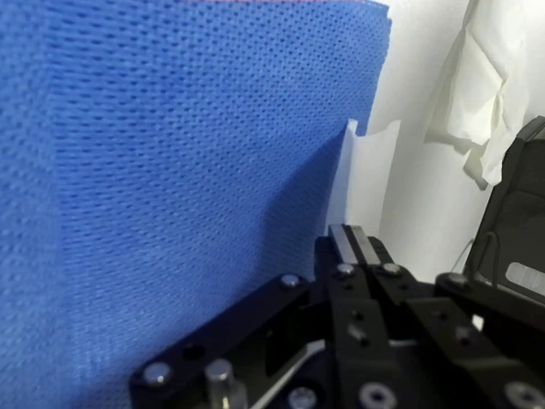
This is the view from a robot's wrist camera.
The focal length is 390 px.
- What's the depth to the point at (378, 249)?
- Approximately 15.2 cm.
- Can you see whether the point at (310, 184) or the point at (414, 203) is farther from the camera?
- The point at (414, 203).
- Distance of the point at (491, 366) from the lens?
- Approximately 7.7 cm.
